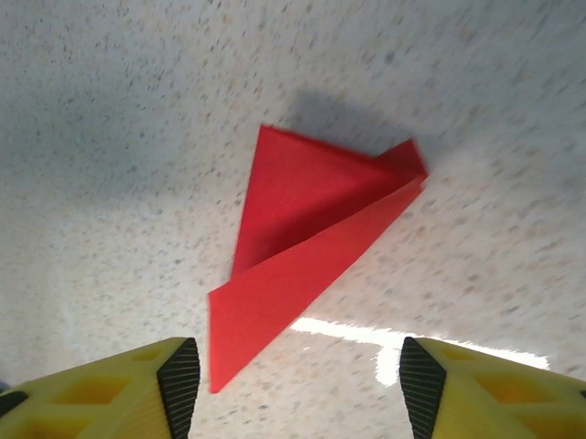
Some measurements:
**Question:** What's the depth to pixel [178, 102]? Round it.
**Answer:** 9 inches

**Question:** Give me the range from the camera to pixel [73, 343]. Round it.
**Answer:** 14 inches

**Question:** Check which of pixel [353, 137] and pixel [163, 337] is farther from the camera.
**Answer:** pixel [163, 337]

**Question:** Tell me the distance between the camera and pixel [394, 365]. Round it.
**Answer:** 7 inches

**Question:** What depth would a depth sensor at the camera report for pixel [440, 263]? Round it.
**Answer:** 6 inches

